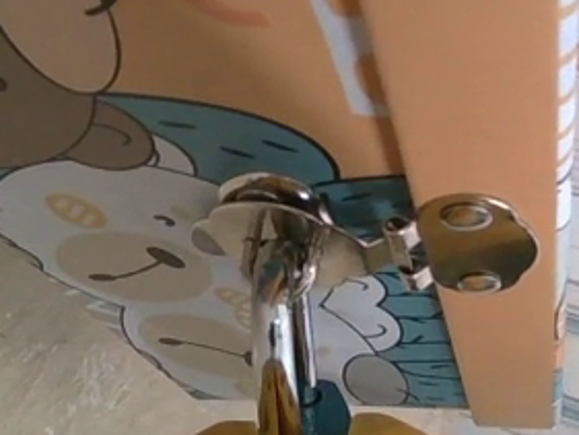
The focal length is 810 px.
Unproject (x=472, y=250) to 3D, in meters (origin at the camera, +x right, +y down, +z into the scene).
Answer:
(0.019, 0.003, 0.085)

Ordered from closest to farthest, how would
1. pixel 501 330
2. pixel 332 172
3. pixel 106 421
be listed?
pixel 332 172
pixel 501 330
pixel 106 421

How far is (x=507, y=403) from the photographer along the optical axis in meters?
0.132

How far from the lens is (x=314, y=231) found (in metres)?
0.087

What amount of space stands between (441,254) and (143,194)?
0.035 metres

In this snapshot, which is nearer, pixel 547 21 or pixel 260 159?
pixel 547 21

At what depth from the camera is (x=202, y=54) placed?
2.63 inches

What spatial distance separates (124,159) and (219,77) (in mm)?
22

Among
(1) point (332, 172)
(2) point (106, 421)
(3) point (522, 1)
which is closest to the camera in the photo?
(3) point (522, 1)

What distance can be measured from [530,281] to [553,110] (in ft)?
0.105

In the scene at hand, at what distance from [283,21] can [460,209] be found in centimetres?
2.8

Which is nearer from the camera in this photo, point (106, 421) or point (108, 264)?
point (108, 264)

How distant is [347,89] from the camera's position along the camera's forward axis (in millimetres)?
67

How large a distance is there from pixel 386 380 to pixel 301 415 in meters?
0.060

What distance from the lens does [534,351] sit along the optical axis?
110 millimetres

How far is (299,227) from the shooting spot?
0.283 ft

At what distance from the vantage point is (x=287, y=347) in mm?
83

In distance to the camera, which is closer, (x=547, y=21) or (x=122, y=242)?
(x=547, y=21)

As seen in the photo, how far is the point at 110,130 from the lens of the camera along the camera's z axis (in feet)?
0.267

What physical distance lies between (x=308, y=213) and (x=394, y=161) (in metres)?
0.012

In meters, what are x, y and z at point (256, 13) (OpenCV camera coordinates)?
(-0.003, -0.016, 0.061)

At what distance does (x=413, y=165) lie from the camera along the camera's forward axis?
73 millimetres

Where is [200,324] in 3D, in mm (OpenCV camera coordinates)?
(-15, 18, 134)
